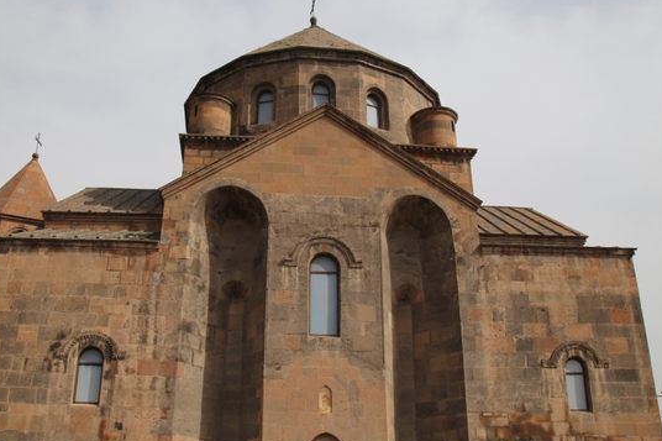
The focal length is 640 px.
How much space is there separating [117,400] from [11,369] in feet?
7.14

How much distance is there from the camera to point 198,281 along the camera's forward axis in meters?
13.5

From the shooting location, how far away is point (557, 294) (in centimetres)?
1394

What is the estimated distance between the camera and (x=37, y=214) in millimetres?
18662

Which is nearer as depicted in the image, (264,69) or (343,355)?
(343,355)

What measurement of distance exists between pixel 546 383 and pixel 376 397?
3590mm

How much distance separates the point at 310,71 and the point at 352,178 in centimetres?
478

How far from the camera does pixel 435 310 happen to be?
14.0 m

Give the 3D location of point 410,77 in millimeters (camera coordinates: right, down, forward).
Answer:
(2275, -4110, 18483)

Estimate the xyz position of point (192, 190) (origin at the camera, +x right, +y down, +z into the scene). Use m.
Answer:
(-3.01, -0.64, 13.79)

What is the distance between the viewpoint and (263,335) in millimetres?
12652

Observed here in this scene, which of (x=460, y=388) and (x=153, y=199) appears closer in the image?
(x=460, y=388)

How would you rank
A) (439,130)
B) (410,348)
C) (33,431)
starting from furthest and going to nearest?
(439,130), (410,348), (33,431)

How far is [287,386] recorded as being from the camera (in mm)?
12233

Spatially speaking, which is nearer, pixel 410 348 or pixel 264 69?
pixel 410 348

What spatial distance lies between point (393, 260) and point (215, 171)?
445 cm

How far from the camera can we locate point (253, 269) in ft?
45.8

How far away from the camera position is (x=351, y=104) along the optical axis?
17.2 meters

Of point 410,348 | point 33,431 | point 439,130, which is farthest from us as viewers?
point 439,130

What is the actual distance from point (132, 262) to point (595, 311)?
32.1ft

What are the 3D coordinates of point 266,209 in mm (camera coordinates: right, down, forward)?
(-1383, -239, 13622)

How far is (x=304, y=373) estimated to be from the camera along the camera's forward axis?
12.3 metres

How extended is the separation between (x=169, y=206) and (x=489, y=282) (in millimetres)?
7011
